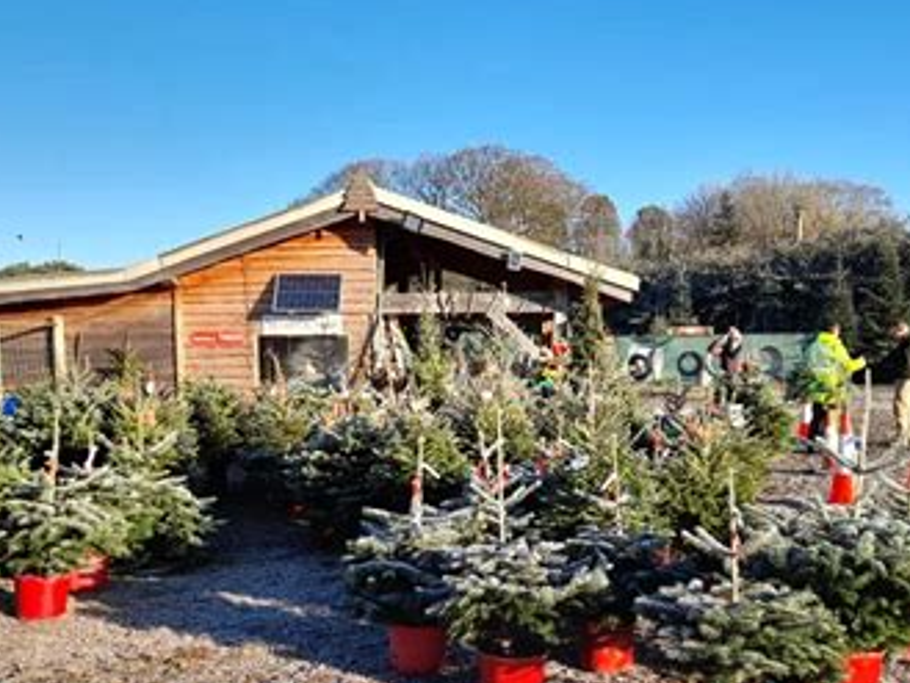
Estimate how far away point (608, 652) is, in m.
4.820
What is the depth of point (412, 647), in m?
4.969
